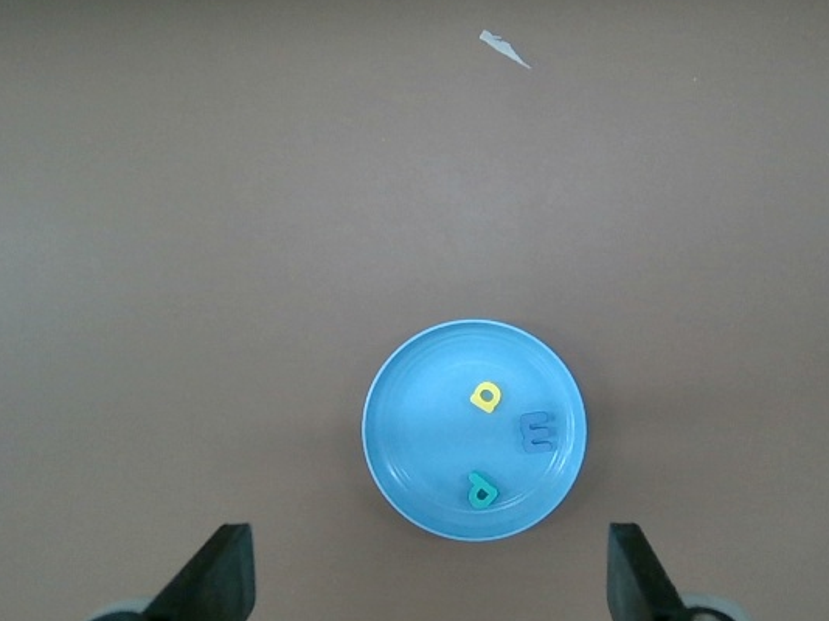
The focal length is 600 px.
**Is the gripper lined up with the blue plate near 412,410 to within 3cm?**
Nope.

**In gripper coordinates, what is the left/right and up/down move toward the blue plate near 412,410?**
Left: 4.4cm, down: 6.3cm.

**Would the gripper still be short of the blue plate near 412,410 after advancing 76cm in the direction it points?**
Nope.

